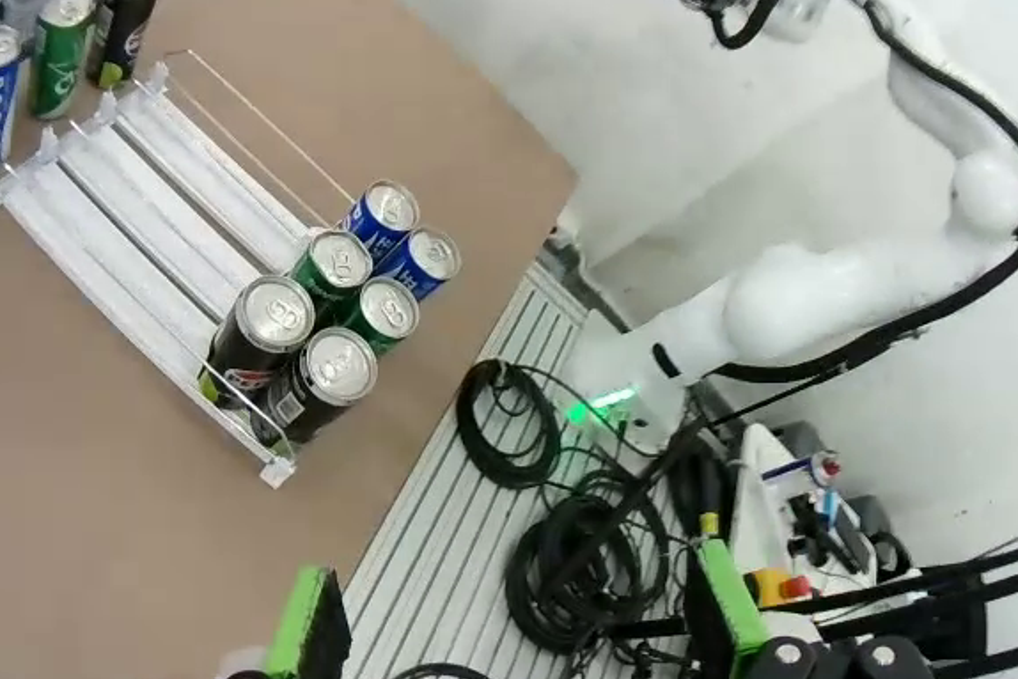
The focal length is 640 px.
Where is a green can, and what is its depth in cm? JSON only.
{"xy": [64, 25], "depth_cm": 37.2}
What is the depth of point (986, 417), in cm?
192.7
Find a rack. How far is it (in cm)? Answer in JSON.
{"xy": [135, 201], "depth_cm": 49.9}
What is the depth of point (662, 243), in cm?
207.7
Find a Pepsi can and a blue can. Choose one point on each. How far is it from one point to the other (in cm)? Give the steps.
Pepsi can: at (383, 215), depth ~ 51.3 cm
Blue can: at (422, 263), depth ~ 52.2 cm
Offset in the image plane ~ 5.1 cm
Depth offset = 52.2 - 51.3 = 0.9 cm
Distance = sqrt(offset in the image plane**2 + depth offset**2) = sqrt(5.1**2 + 0.9**2) = 5.2 cm
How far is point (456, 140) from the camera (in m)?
0.839
